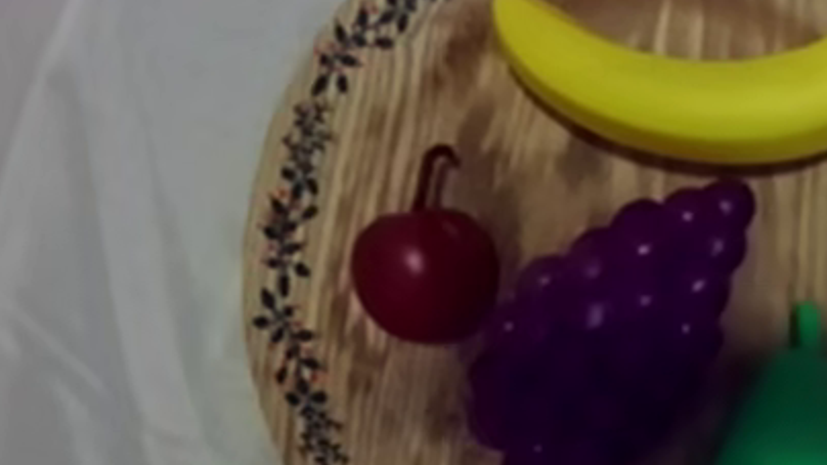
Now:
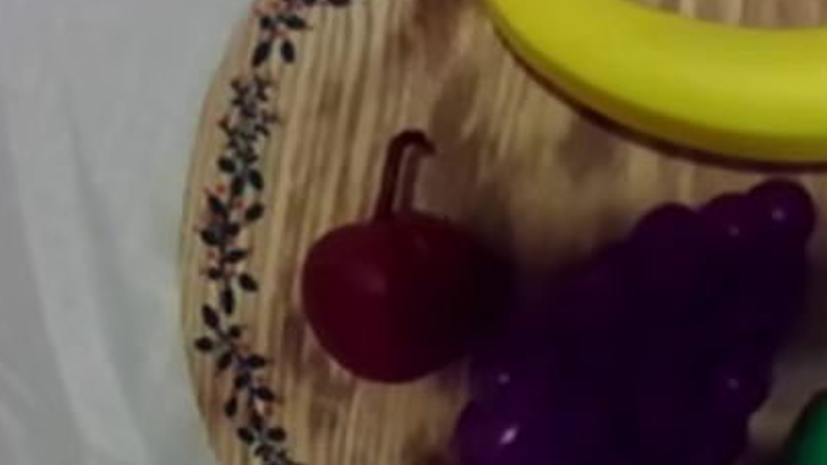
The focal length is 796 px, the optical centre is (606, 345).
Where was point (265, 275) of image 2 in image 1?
[316, 264]
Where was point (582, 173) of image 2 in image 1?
[576, 180]
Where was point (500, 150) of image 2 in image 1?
[512, 163]
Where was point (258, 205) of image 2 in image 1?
[314, 207]
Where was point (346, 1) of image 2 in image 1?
[391, 44]
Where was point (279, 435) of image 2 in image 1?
[321, 398]
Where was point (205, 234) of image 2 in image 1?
[267, 230]
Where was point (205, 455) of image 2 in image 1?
[255, 419]
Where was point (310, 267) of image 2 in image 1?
[357, 249]
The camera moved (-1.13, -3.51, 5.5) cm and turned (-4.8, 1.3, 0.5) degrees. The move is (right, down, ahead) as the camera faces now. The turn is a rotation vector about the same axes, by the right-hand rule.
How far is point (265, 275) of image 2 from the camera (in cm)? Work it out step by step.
Match in image 1: (316, 264)
Lens distortion: too large to triangulate
Estimated depth ≈ 25.2 cm
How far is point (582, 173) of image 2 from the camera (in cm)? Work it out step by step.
Match in image 1: (576, 180)
Lens distortion: small
Without the rotation = (576, 180) rotated by (4.8, -1.3, -0.5) degrees = (555, 109)
Shift in y = 109 - 173 = -64 px
Pixels from centre = 109 - 345 = -236 px
Depth = (focal length * move down - pixels from centre * move ahead) / shift = (796 * (-3.51) - (-236) * 5.5) / (-64) = (-2793.96 - (-1298)) / (-64) = -1495.96 / (-64) = 23.4 cm
